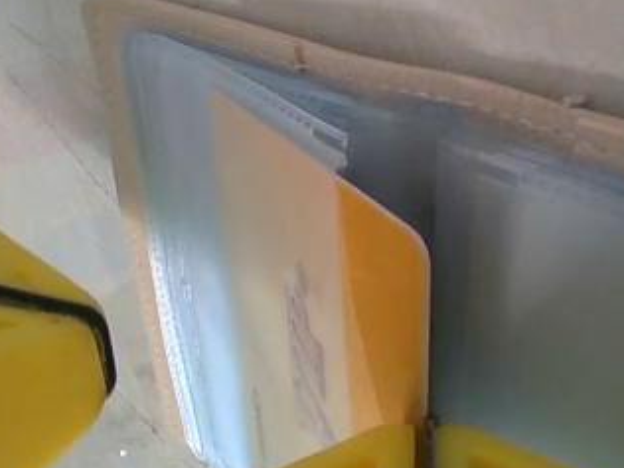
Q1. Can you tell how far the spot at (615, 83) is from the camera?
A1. approx. 77 mm

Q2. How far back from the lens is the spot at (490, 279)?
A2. approx. 101 mm

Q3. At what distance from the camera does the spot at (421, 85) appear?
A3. approx. 97 mm

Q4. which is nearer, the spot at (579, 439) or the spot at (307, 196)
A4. the spot at (579, 439)

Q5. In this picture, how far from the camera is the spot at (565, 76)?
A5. approx. 81 mm

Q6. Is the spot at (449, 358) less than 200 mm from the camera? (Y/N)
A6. Y

